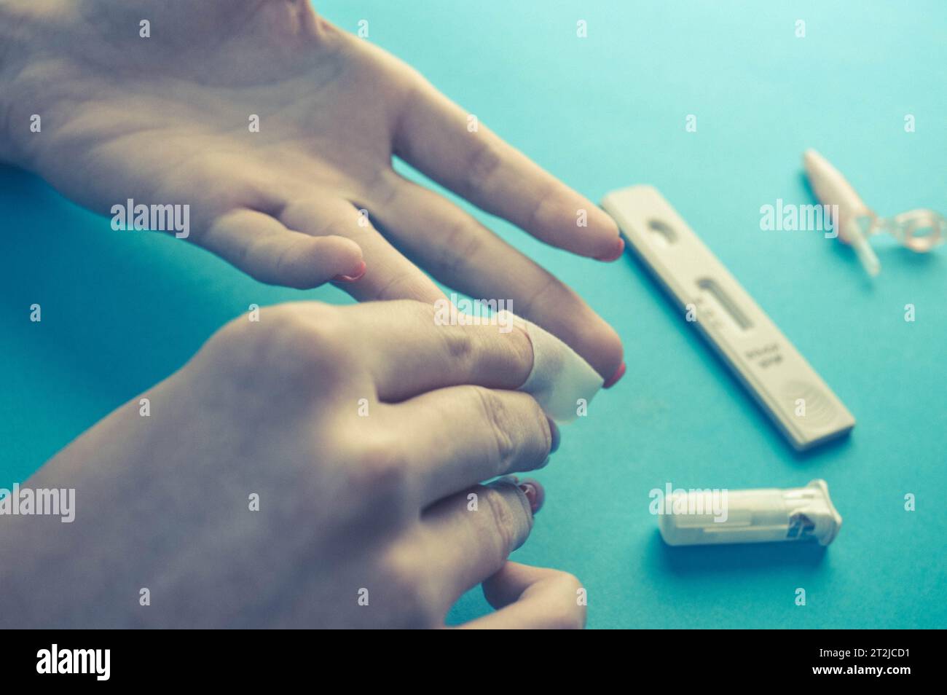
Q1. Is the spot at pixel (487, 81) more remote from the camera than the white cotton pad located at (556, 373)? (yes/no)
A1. Yes.

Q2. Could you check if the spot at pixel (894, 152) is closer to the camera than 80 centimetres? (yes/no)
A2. Yes.

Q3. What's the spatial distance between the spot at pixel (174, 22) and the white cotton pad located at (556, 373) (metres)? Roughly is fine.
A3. About 0.13 metres.

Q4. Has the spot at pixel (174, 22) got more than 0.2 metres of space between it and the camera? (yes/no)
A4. Yes.

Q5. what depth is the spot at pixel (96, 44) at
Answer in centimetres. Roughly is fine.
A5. About 30 centimetres.

